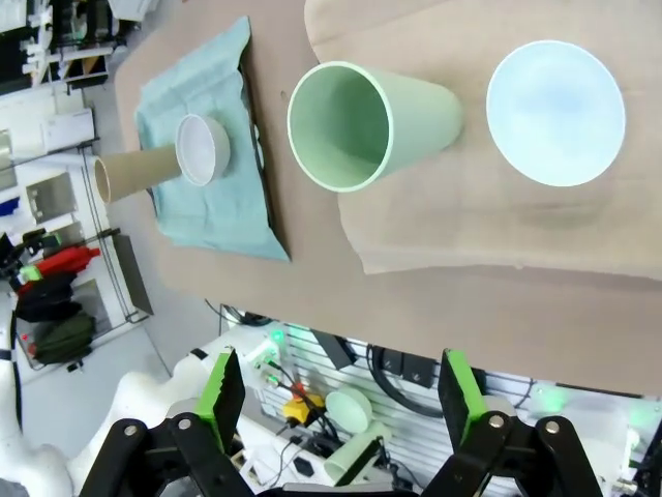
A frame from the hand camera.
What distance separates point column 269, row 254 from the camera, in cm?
59.0 cm.
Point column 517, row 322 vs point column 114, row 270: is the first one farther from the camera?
No.
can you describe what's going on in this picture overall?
a gripper with black and green fingers is over a workspace with a brown covered table. on the table there's a green cup, a pale round dish, a blue cloth with a small white cup on it, and a tan tube-like object. the background looks like a lab or workshop with white robot parts, cables and cluttered shelves.
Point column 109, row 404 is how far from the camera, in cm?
369.5 cm.
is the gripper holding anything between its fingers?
no, there's nothing gripped between its fingers.
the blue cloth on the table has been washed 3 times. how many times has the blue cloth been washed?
3 times
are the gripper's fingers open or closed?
open
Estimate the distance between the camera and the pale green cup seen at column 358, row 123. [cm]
31.3 cm.
